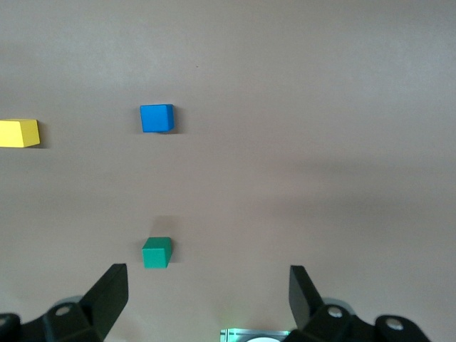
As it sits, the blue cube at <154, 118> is 5.1 cm tall.
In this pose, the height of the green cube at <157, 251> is 4.6 cm.
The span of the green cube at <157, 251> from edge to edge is 6.1 cm.
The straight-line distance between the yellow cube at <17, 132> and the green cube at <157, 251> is 35.4 cm.
